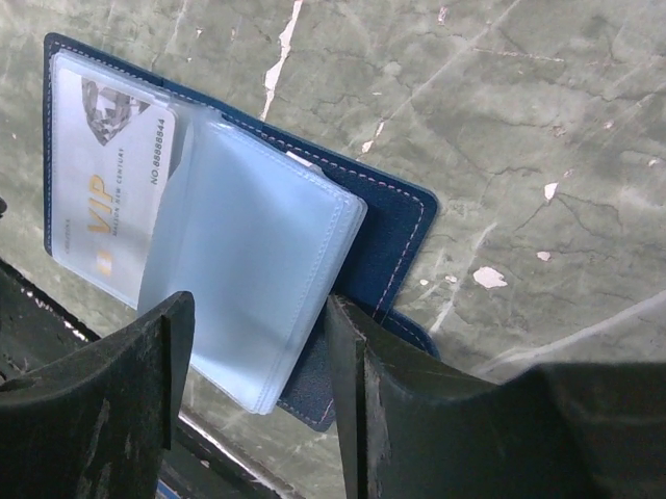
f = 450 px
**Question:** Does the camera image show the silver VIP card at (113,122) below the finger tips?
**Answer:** no

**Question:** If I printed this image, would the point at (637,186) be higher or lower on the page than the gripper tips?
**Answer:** higher

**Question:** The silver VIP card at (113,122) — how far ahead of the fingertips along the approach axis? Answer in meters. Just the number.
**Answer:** 0.059

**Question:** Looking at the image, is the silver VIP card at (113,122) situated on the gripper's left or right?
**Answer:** left

